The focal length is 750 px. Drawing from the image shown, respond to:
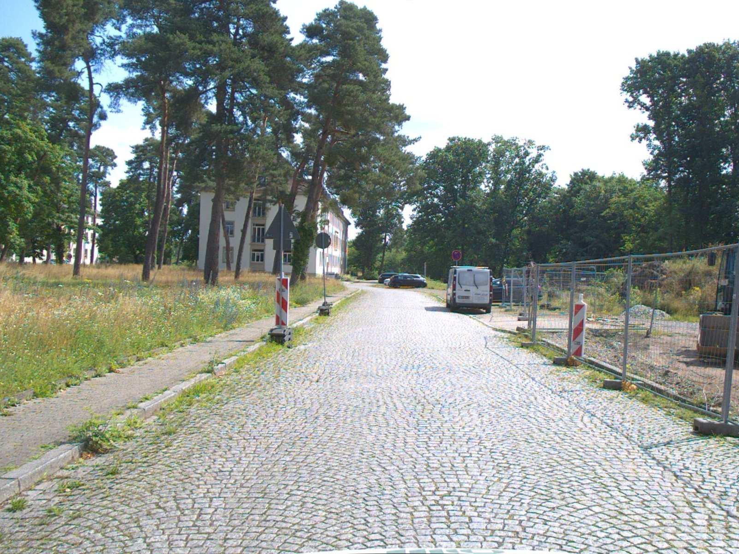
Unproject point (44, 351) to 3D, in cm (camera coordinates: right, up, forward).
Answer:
(-433, -94, 1019)

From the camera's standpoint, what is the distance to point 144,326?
13.8 meters

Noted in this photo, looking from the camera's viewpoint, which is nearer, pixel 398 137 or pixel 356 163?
pixel 356 163

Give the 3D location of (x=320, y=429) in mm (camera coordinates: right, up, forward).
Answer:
(-473, -1411, 7289)

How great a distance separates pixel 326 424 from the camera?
25.0 ft

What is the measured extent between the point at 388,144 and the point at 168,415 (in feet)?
161

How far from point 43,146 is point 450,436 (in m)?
76.3

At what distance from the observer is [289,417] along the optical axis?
8016mm

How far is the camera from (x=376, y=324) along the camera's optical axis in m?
22.8

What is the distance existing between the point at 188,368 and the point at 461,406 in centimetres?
479

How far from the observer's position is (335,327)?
21860 millimetres

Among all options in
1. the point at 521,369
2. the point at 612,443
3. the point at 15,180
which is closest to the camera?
the point at 612,443

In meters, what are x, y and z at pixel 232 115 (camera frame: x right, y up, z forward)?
(-7.41, 8.35, 40.81)

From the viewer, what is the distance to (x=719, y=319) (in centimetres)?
1585

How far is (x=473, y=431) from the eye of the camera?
24.0ft

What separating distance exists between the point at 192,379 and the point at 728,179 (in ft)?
254

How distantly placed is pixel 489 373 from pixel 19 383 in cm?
684

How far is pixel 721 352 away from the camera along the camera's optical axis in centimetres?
1547

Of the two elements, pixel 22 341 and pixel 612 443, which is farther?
pixel 22 341

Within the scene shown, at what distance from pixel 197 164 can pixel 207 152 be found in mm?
1386

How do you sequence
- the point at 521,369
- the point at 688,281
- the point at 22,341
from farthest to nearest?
1. the point at 688,281
2. the point at 521,369
3. the point at 22,341

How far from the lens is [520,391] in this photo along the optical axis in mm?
9972

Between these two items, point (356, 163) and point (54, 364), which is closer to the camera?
point (54, 364)
